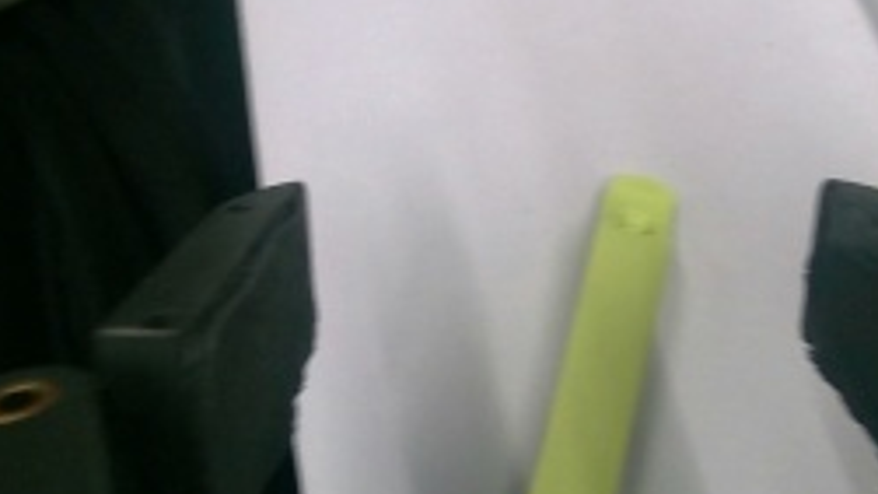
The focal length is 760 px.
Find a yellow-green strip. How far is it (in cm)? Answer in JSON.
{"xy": [603, 369], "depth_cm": 12.9}
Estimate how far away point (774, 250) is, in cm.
14.1
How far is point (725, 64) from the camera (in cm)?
15.5
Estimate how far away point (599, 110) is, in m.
0.153
